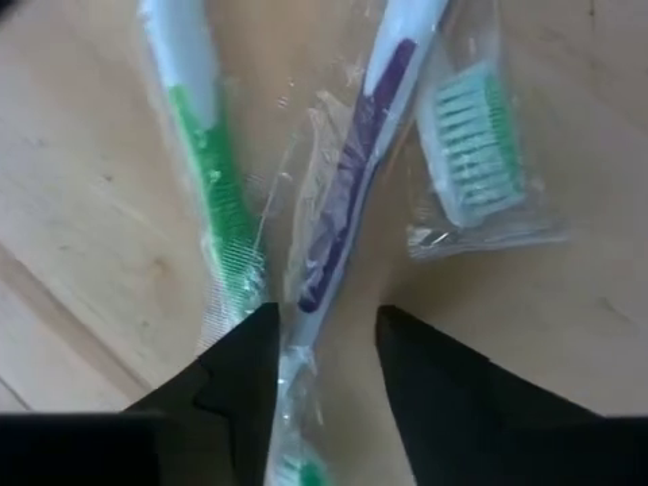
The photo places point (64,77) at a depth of 11.5 centimeters.
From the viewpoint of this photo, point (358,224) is 10.1 centimeters away.
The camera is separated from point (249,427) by 6.7 centimeters.
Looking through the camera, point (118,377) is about 12.8 centimeters away.
